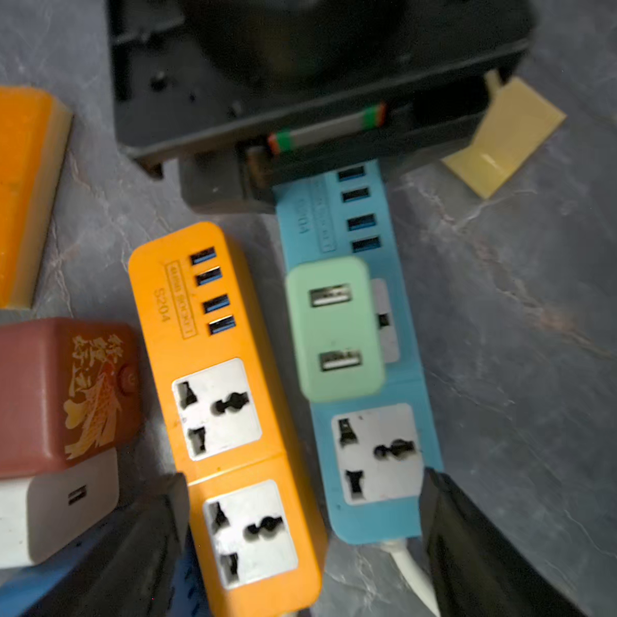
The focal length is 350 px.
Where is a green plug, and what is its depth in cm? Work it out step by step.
Pixel: (330, 296)
Endpoints: (292, 336), (377, 322)
Size in pixels = √((377 − 292)² + (336 − 322)²) = 86 px
Real size ≈ 2.5 cm
Distance from the camera = focal length × real size / size in pixels = 350 × 2.5 / 86 = 10.2 cm
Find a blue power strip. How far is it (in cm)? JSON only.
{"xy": [334, 215], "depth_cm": 14.6}
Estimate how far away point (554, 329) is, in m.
0.164
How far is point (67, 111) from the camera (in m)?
0.200
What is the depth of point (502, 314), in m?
0.167
